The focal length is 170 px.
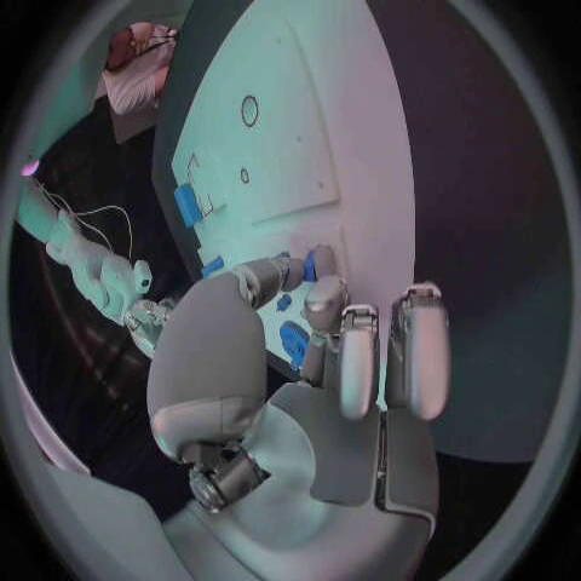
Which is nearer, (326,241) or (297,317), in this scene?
(326,241)

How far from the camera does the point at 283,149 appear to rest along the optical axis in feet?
0.346

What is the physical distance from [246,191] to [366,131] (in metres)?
0.117

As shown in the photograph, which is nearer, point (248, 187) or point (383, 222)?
point (383, 222)

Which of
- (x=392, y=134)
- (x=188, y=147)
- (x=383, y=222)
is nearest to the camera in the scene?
(x=392, y=134)

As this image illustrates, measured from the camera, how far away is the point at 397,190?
81mm

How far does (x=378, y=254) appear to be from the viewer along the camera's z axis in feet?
0.351

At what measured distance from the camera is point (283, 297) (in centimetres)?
19.1

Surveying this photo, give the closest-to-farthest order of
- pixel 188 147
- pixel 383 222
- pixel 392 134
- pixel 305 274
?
pixel 392 134 < pixel 383 222 < pixel 305 274 < pixel 188 147

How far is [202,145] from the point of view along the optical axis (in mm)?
160

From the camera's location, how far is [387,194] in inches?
3.36

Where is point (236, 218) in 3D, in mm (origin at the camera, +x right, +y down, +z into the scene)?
(-66, -69, 184)

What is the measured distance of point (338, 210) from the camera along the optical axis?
11.1 centimetres

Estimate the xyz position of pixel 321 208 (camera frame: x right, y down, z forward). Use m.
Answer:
(0.022, -0.049, 0.118)

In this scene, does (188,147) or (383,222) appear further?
(188,147)

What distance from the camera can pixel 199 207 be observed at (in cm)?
23.8

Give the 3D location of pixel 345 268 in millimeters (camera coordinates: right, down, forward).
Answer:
(42, -14, 125)

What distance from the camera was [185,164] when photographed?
207 millimetres

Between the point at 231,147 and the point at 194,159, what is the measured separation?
91 millimetres

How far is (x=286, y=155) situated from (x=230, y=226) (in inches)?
4.86

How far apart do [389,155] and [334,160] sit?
3.5cm

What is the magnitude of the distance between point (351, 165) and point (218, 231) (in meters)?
0.208
